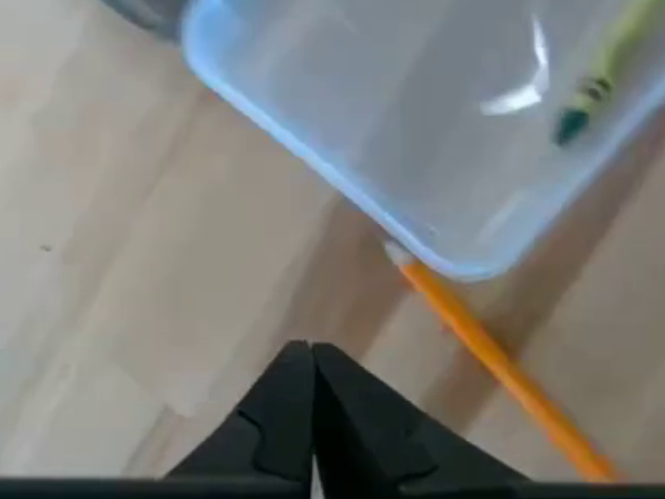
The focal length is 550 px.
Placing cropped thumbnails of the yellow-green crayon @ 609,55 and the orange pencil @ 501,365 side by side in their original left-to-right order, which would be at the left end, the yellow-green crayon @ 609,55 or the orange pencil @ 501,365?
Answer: The orange pencil
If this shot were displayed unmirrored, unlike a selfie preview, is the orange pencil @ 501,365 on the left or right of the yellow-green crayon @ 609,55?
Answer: Left
